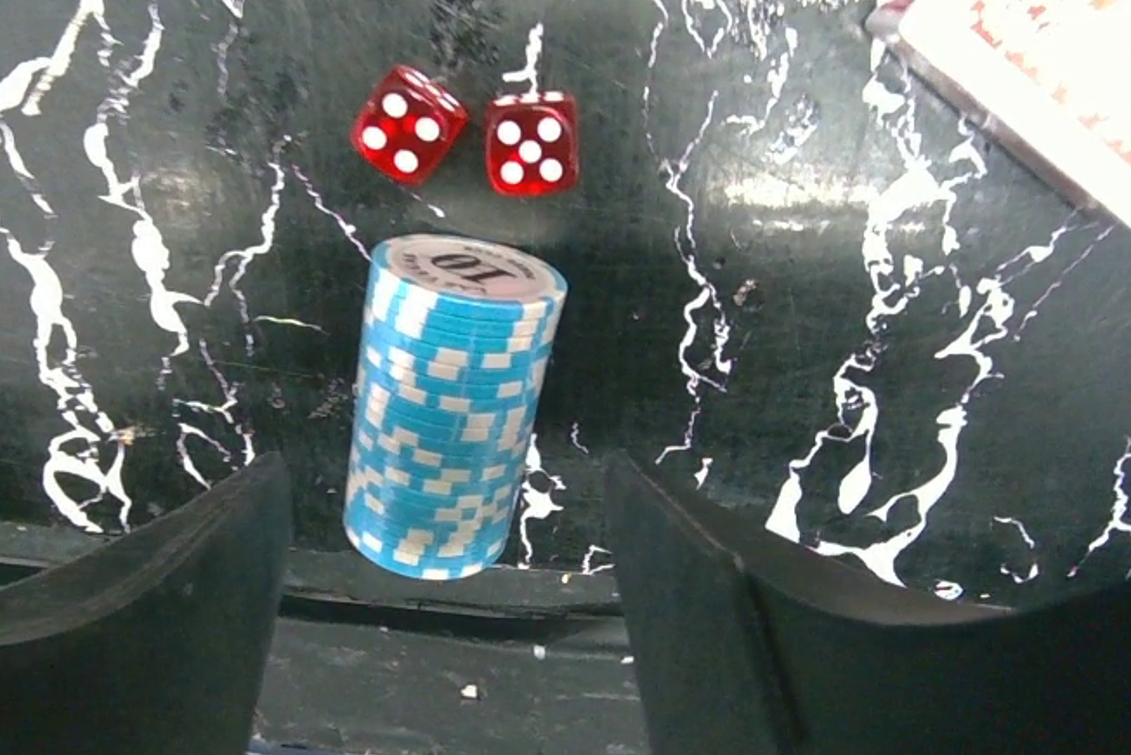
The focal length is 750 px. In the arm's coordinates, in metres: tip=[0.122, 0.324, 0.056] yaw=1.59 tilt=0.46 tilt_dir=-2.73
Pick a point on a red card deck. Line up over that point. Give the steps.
Red card deck: at (1078, 70)
Where the gripper would land: (452, 461)
Offset right in the picture ~ 0.102 m
Offset up in the picture ~ 0.073 m
Picture right, in the arm's axes = (cos(yaw), sin(yaw)) = (cos(1.59), sin(1.59)) = (-0.019, 1.000)
Picture up, in the arm's axes = (-sin(yaw), cos(yaw)) = (-1.000, -0.019)
Move = offset right * picture right + offset up * picture up = 0.102 * (-0.019, 1.000) + 0.073 * (-1.000, -0.019) = (-0.075, 0.101) m
Goal = tip + move = (0.122, 0.324) + (-0.075, 0.101) = (0.047, 0.425) m
Length of the move = sqrt((-0.075)**2 + 0.101**2) = 0.126 m
Already lined up (within 0.02 m)? 0.126 >= 0.02, so no
